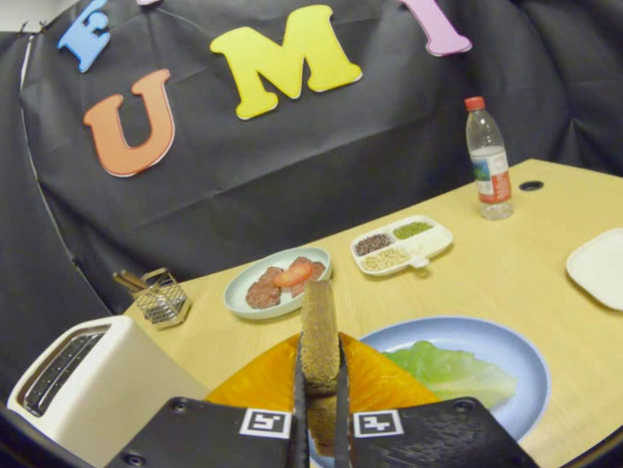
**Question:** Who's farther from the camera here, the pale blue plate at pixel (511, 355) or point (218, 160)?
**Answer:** Looks like point (218, 160).

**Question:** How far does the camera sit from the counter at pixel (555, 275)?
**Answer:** Estimated at 240 mm.

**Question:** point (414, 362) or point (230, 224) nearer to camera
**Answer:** I'd say point (414, 362).

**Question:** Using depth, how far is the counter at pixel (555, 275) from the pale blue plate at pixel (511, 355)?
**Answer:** I get 147 mm.

